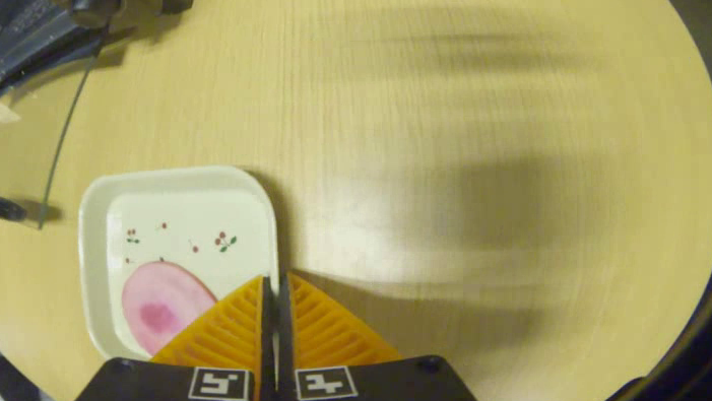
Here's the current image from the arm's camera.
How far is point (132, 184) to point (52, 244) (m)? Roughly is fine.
0.14
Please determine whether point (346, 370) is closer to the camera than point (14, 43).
Yes
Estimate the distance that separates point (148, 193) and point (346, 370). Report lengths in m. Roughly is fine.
0.16
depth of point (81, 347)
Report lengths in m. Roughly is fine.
0.18
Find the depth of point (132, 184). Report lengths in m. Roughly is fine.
0.16
